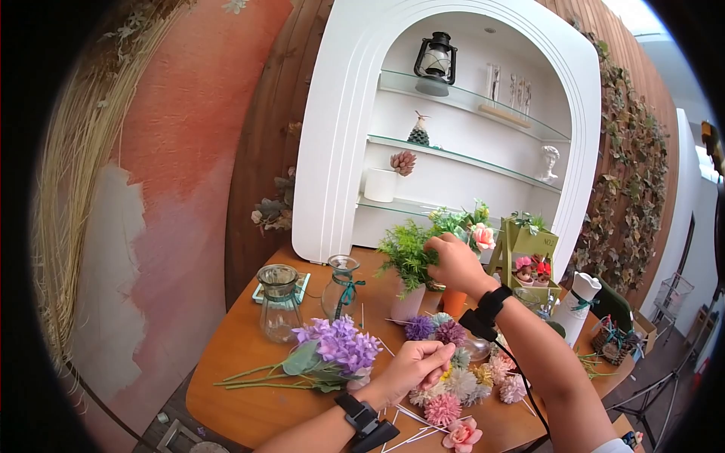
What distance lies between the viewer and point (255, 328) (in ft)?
1.287

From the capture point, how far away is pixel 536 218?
0.615 meters

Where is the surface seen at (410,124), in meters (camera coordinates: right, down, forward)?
(0.110, -0.398, 0.749)

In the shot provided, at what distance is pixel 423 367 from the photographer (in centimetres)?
25.4

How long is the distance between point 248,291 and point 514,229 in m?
0.750

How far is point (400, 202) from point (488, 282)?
489mm

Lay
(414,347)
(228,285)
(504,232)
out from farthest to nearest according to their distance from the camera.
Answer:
1. (228,285)
2. (504,232)
3. (414,347)

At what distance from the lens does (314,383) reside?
316 mm

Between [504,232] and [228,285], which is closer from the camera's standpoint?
[504,232]

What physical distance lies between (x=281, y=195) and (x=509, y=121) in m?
0.912

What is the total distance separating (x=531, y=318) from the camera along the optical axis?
26.0 centimetres

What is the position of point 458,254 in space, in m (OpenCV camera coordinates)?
(0.129, 0.029, 0.365)

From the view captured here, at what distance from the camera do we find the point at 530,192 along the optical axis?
0.836m

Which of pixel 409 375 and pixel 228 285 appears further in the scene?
pixel 228 285

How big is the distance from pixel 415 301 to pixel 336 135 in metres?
0.474

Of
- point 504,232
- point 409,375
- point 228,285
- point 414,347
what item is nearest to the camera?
point 409,375

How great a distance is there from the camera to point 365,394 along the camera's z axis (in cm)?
24.3

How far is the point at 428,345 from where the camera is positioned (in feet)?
0.948

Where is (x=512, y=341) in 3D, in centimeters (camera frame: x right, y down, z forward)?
(19.4, 15.3, 27.2)

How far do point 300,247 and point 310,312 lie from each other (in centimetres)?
24.0

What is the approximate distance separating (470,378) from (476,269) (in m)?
0.205

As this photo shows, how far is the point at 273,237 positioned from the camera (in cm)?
91.4
